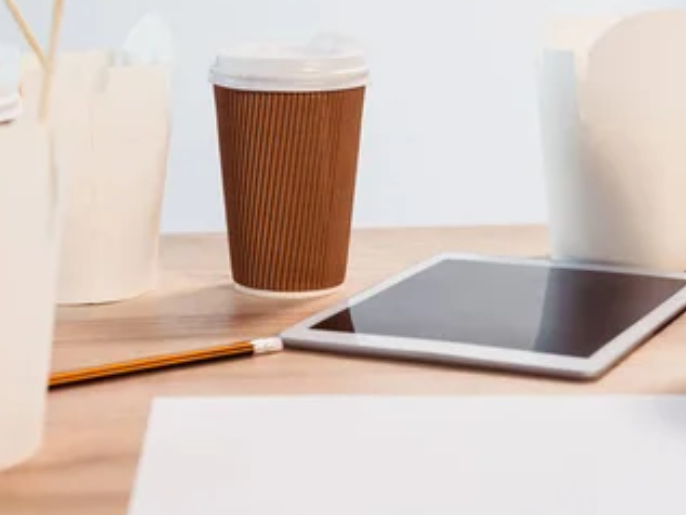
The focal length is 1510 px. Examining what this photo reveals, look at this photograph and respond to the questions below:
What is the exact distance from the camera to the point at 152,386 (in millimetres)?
874

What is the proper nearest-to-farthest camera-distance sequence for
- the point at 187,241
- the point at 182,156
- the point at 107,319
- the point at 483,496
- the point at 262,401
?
the point at 483,496 < the point at 262,401 < the point at 107,319 < the point at 187,241 < the point at 182,156

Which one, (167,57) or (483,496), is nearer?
(483,496)

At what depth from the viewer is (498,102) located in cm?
327

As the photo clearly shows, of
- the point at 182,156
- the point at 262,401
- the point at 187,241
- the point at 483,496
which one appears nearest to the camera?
the point at 483,496

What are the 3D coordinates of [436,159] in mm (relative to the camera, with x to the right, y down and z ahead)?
(202, -214, 3282)

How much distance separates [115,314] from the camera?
1036 millimetres

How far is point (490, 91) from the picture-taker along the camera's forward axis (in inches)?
129

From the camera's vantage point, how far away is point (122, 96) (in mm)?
1031

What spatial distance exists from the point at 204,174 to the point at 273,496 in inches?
103

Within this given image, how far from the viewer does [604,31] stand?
1.17 meters

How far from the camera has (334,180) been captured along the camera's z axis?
1104 millimetres

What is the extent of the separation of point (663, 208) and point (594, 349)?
0.26m

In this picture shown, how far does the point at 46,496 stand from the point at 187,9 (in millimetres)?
2549

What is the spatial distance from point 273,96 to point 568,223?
266mm

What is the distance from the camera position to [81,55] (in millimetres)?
1100

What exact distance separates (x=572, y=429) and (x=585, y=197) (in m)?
0.40

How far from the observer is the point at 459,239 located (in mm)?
1266

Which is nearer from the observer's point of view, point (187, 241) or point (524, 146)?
point (187, 241)

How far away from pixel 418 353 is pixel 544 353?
0.25 ft

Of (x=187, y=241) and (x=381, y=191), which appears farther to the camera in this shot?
(x=381, y=191)

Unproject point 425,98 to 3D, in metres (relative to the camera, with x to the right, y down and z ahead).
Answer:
(0.18, -0.34, 3.25)

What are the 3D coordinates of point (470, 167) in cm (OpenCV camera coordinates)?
(28, -20, 330)
